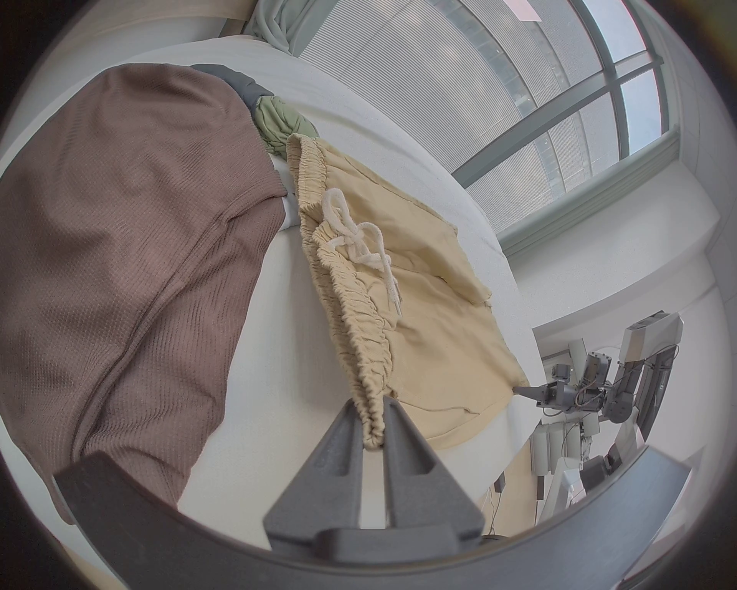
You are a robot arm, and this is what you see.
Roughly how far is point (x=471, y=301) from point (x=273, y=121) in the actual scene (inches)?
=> 17.1 inches
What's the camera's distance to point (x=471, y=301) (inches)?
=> 14.2 inches
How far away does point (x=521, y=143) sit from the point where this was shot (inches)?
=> 35.6 inches
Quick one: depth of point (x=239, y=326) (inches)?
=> 5.1 inches
